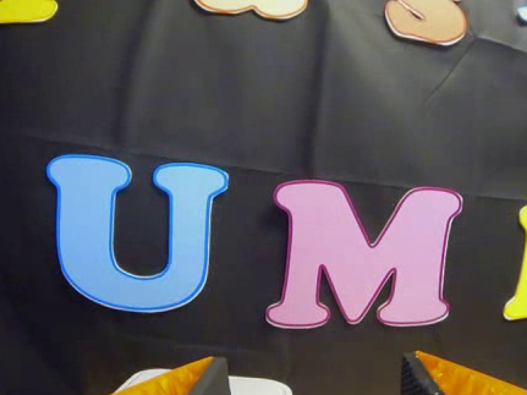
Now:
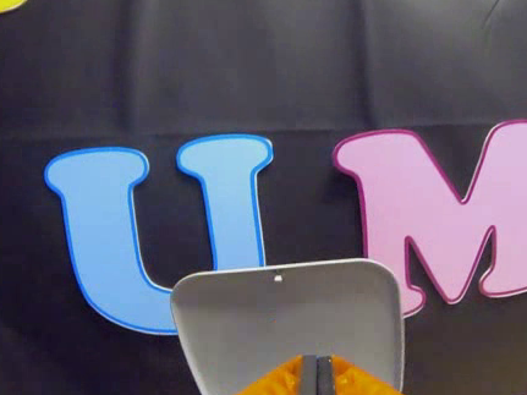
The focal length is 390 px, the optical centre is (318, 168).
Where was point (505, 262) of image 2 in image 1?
[401, 299]
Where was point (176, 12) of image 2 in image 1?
[173, 55]
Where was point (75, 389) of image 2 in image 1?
[35, 346]
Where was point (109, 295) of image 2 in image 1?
[82, 273]
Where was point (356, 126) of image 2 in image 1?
[297, 173]
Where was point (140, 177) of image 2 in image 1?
[122, 185]
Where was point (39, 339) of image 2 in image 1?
[15, 300]
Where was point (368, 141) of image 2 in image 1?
[303, 187]
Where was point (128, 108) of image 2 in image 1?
[122, 128]
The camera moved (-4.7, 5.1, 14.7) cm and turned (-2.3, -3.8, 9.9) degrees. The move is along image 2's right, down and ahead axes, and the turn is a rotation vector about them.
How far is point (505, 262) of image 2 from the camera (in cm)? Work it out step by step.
In image 1: (401, 299)
Lens distortion: too large to triangulate
Depth ≈ 54.6 cm
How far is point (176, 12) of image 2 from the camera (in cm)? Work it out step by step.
In image 1: (173, 55)
Lens distortion: too large to triangulate
Depth ≈ 52.6 cm
